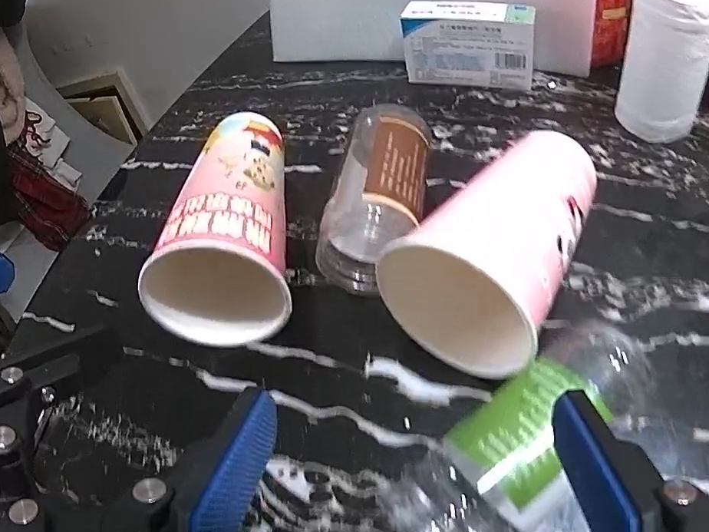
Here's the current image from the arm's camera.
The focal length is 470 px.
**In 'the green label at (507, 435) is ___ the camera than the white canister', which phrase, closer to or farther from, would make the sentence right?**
closer to

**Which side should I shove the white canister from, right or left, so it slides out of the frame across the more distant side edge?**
right

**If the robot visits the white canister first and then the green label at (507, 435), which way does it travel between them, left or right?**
left

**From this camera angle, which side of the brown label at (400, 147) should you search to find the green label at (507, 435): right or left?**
right

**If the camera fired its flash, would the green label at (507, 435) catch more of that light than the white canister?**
yes

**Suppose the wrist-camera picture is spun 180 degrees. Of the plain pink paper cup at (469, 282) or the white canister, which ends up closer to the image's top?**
the plain pink paper cup

